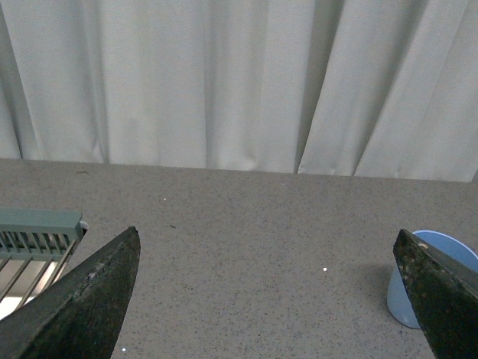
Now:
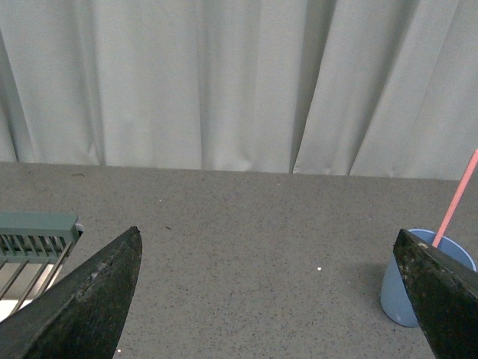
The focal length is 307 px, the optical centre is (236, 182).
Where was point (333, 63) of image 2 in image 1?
[340, 63]
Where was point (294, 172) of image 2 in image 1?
[299, 172]
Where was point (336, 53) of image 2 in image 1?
[343, 52]
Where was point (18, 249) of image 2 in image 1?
[22, 246]
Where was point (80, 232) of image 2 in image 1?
[84, 230]
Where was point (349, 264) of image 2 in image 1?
[354, 265]
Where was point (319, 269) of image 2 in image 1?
[324, 269]
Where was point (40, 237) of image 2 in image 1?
[44, 234]
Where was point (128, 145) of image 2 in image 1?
[133, 143]
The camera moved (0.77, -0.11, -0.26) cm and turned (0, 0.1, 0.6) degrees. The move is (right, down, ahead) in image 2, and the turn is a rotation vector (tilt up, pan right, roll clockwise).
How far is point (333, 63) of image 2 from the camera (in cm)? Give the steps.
In image 1: (340, 63)
Lens distortion: small
With the camera's turn undone = (340, 63) rotated by (0, -0.1, -0.6) degrees = (338, 62)
Disparity in x = 338 - 333 = 5 px, too small to triangulate
Depth: about 52.6 cm
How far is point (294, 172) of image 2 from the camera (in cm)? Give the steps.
In image 1: (299, 172)
Lens distortion: small
With the camera's turn undone = (299, 172) rotated by (0, -0.1, -0.6) degrees = (298, 171)
Disparity in x = 298 - 294 = 4 px, too small to triangulate
Depth: about 66.6 cm
